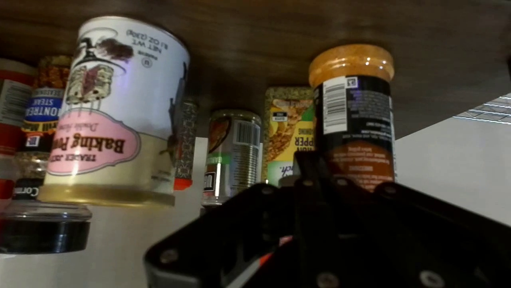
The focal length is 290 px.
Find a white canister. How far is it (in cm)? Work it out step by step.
Pixel: (110, 168)
Edge pixels: (105, 205), (126, 18)
Span in the image = √((126 - 105)² + (205 - 18)²) = 188 px
True span ≈ 9.9 cm
Distance from the camera = focal length · true span / span in the image = 290 · 9.9 / 188 = 15.3 cm
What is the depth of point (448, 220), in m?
0.101
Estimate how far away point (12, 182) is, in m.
0.200
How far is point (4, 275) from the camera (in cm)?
40.0
